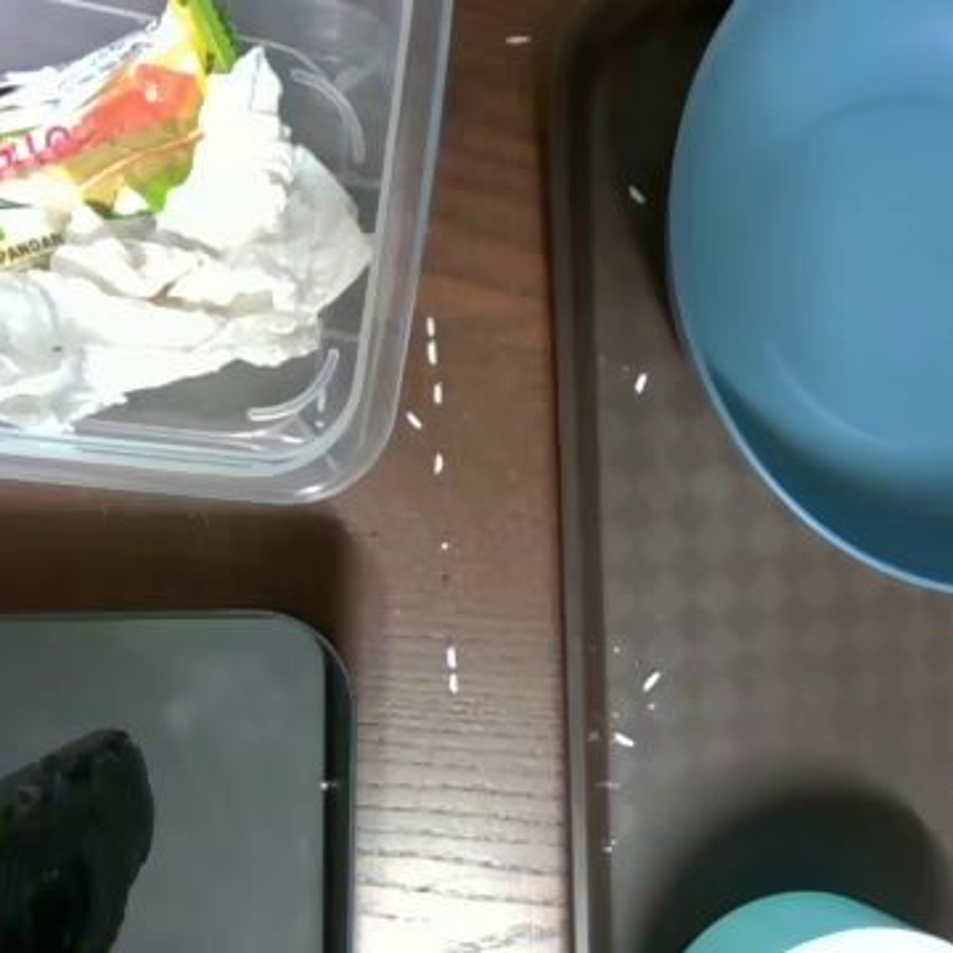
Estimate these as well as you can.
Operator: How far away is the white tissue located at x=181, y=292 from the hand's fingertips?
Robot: The fingertips are 16.3 cm from the white tissue located at x=181, y=292.
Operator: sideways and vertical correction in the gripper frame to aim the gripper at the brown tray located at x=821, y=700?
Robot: In the gripper's own frame, pointing the fingers straight at the brown tray located at x=821, y=700 calls for a shift of 8.9 cm right and 11.9 cm down.
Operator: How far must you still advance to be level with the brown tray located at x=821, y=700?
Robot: The brown tray located at x=821, y=700: 15.2 cm.
